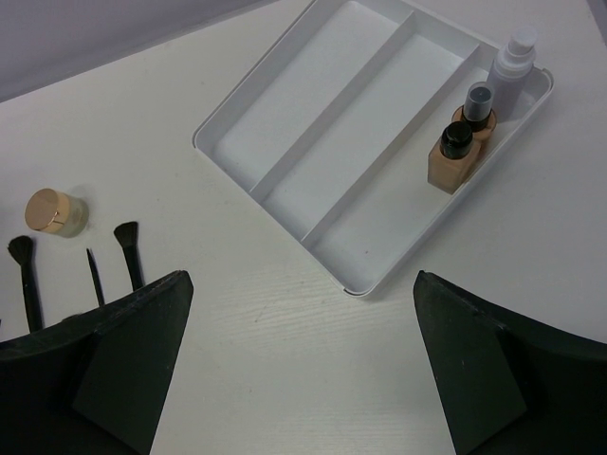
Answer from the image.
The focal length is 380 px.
In the comparison of the white divided tray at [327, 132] and the black cap at [456, 139], the gripper's nearest is the black cap.
